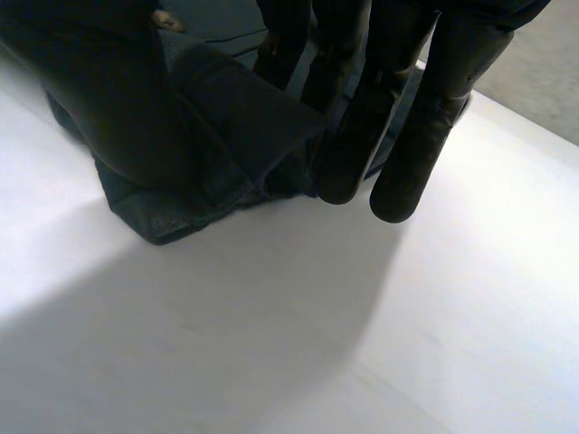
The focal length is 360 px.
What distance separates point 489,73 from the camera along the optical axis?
502mm

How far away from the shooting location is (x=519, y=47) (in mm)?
474

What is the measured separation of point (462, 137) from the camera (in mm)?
347

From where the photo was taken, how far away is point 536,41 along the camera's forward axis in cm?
46.3

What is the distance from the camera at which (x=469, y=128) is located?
0.368m
